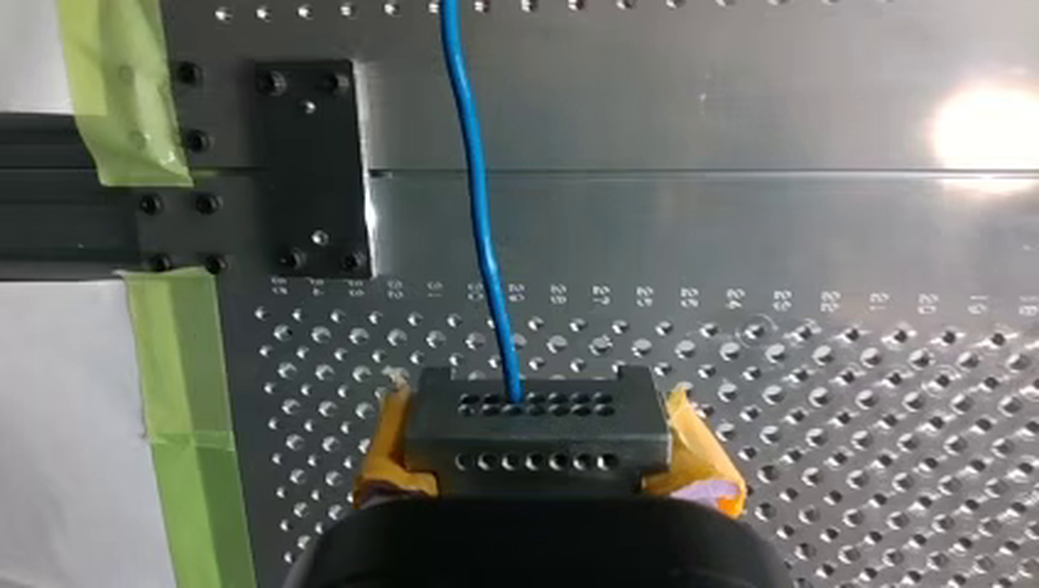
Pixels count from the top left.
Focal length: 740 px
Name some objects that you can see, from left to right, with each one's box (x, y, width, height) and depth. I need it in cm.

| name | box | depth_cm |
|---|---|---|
| white paper sheet | [0, 282, 176, 306] | 42.7 |
| white paper sheet | [0, 0, 74, 113] | 35.1 |
| green tape strip | [56, 0, 138, 186] | 34.4 |
| green tape strip | [125, 270, 130, 318] | 38.7 |
| black metal plate | [252, 61, 118, 216] | 34.1 |

